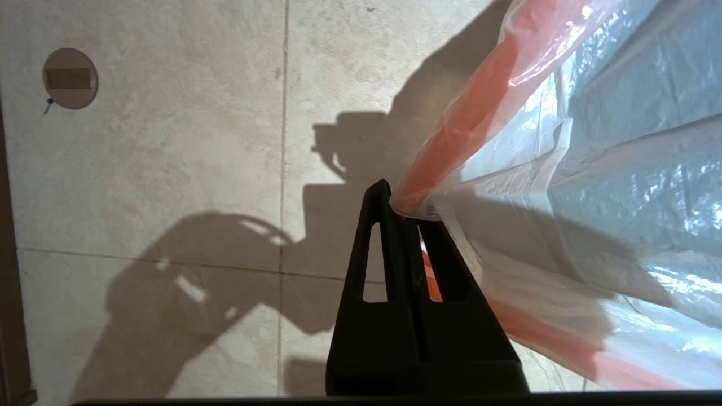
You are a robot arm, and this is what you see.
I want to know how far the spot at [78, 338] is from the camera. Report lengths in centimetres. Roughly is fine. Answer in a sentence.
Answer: The spot at [78, 338] has a depth from the camera of 43 centimetres.
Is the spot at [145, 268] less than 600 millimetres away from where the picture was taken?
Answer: yes
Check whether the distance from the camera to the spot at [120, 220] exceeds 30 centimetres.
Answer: yes
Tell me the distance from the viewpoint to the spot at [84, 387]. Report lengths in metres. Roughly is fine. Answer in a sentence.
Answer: From the viewpoint of this photo, the spot at [84, 387] is 0.44 metres away.
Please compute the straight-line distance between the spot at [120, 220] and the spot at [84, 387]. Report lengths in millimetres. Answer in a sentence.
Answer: In the real scene, the spot at [120, 220] and the spot at [84, 387] are separated by 217 millimetres, point to point.
